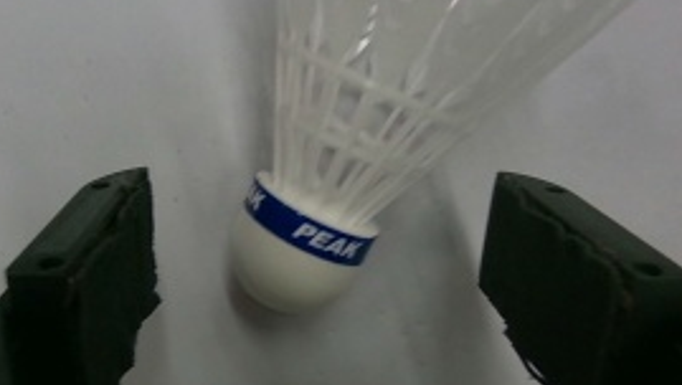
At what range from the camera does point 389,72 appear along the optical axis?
0.273 ft

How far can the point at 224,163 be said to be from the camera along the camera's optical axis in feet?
0.396

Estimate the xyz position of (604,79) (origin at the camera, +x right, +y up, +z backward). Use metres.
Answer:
(0.055, 0.024, -0.125)

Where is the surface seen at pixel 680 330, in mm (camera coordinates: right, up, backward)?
(39, -16, -69)

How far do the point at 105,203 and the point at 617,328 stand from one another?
7.0 centimetres

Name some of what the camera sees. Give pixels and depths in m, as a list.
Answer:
- shuttlecock (366, 125): 0.088 m

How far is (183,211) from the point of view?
0.391ft

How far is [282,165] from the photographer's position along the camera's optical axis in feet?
0.313

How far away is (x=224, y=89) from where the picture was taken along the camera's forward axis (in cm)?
12.2

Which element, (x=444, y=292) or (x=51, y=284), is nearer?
(x=51, y=284)

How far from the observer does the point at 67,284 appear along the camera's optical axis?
0.199 feet

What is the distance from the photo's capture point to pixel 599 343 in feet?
0.234

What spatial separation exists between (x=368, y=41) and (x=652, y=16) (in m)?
0.078

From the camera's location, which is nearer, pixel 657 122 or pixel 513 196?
pixel 513 196

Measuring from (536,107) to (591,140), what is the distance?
1.3cm

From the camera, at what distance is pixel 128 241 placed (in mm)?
79

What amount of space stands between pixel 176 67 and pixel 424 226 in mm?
66
